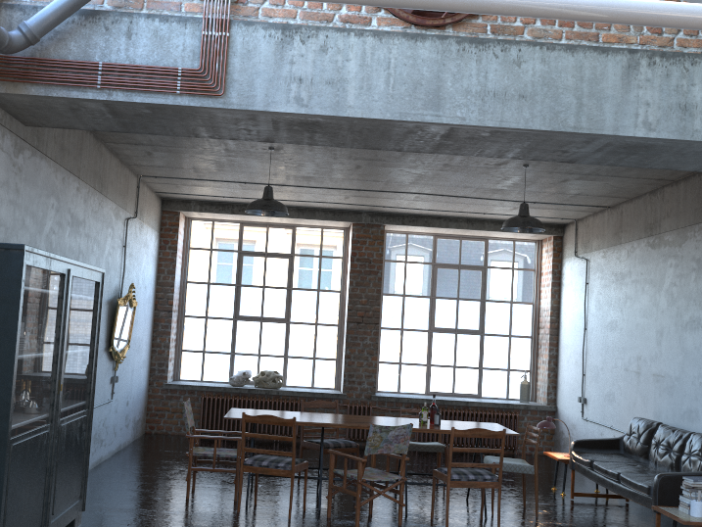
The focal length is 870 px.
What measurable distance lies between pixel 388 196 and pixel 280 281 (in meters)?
3.31

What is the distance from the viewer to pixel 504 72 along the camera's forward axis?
6457 millimetres

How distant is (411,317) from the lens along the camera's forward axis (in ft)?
50.7

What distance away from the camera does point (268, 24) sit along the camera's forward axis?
6379 millimetres

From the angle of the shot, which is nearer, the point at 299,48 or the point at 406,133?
the point at 299,48

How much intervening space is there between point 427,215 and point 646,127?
8.28 metres

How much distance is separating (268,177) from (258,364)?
4453 mm

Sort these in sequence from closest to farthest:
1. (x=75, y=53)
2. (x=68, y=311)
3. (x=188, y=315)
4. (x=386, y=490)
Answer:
1. (x=75, y=53)
2. (x=68, y=311)
3. (x=386, y=490)
4. (x=188, y=315)

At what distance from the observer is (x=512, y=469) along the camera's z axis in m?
9.38

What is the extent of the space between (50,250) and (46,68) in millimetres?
2491

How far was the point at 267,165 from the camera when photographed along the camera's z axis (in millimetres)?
10965

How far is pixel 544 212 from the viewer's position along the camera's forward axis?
13.6 metres

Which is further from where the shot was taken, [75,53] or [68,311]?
[68,311]

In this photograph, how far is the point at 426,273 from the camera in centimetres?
1553

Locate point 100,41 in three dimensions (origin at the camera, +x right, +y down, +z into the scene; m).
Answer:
(-1.83, -1.62, 6.30)

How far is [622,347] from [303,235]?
6.00 metres

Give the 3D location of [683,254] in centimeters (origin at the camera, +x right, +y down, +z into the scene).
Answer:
(386, -11, 1014)

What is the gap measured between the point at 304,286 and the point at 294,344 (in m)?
1.04

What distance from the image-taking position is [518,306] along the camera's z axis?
51.1 feet

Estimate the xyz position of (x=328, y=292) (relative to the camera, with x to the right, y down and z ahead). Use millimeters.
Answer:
(-400, 511, 15392)

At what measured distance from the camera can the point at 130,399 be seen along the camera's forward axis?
1282cm

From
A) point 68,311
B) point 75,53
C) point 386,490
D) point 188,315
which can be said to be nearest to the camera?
point 75,53

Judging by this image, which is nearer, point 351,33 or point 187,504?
point 351,33
